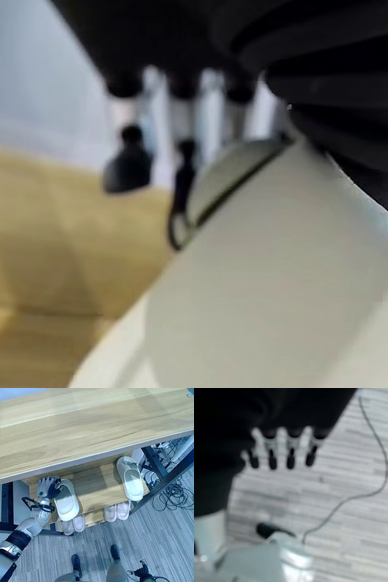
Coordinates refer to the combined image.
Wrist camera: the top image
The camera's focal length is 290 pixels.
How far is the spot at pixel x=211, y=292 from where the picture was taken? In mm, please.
73mm
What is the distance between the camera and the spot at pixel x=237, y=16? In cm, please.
6.3cm
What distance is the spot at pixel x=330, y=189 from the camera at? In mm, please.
64mm
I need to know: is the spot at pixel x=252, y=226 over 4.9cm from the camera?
yes
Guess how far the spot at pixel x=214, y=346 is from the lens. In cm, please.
7.0cm
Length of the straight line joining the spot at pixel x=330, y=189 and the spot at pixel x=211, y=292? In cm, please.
3.9cm
